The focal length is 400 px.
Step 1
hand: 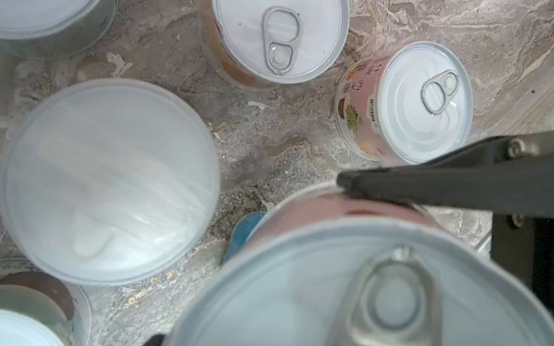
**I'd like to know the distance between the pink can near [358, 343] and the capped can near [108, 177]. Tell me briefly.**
About 12.8 cm apart.

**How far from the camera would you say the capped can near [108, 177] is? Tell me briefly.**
Depth: 16.6 cm.

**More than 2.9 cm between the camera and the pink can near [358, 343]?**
yes

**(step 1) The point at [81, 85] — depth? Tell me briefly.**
Looks like 16.1 cm.

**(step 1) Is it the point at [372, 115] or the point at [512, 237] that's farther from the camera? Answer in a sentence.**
The point at [372, 115] lies farther out.

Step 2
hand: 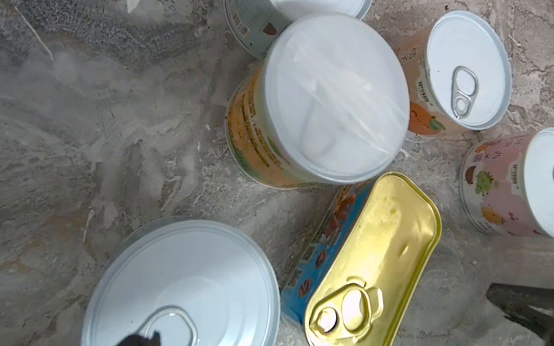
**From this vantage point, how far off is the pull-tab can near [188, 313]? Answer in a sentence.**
I'd estimate 17.8 cm.

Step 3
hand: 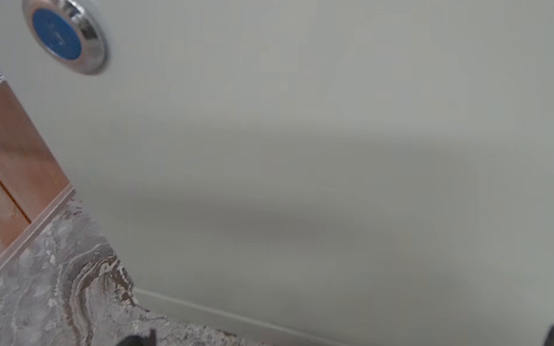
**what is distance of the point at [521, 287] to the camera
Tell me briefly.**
Around 13.1 cm.

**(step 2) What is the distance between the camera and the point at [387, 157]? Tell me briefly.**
Close to 18.1 cm.

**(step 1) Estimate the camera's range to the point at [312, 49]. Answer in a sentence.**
I'd estimate 21.2 cm.

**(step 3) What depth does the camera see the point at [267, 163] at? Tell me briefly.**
Maybe 13.7 cm.

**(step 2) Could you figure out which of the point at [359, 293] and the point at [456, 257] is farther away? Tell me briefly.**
Looks like the point at [456, 257].

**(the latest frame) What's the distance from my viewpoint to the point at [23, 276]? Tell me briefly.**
Around 29.9 cm.

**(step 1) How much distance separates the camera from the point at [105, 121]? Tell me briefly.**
Close to 16.4 cm.

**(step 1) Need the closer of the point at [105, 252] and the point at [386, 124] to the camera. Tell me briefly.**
Closer: the point at [105, 252]

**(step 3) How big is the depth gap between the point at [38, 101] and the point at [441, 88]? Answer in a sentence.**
That's about 7.0 cm.

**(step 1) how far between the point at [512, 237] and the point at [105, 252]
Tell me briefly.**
approx 15.2 cm

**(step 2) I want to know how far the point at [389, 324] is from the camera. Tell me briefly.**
About 22.0 cm from the camera.

